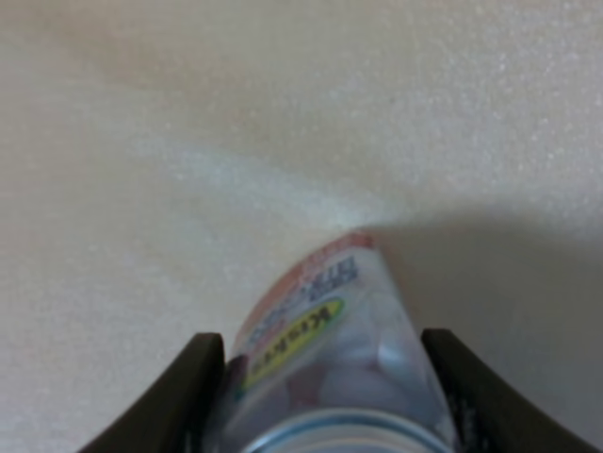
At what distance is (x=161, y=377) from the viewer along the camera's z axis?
9.9cm

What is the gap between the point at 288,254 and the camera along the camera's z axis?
14.6cm

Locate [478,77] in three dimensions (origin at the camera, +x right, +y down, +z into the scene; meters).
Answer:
(0.040, -0.034, 0.133)

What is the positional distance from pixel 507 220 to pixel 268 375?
77 mm

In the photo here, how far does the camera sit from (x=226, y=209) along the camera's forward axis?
145 mm

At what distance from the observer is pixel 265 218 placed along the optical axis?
14.5 centimetres

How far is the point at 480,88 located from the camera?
0.134m

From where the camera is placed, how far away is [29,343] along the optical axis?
158mm

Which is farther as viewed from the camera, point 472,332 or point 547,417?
point 472,332

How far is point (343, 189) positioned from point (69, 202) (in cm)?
7.0

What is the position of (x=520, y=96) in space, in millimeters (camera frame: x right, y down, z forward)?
(50, -30, 134)

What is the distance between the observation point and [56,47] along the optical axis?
5.53 inches

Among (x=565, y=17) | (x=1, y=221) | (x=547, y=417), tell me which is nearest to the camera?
(x=547, y=417)

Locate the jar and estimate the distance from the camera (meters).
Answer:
[325, 330], 0.095 meters

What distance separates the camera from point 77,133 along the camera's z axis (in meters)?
0.144

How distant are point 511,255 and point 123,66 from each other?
10.5 cm

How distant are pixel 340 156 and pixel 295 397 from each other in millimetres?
70

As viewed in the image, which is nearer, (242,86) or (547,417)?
(547,417)
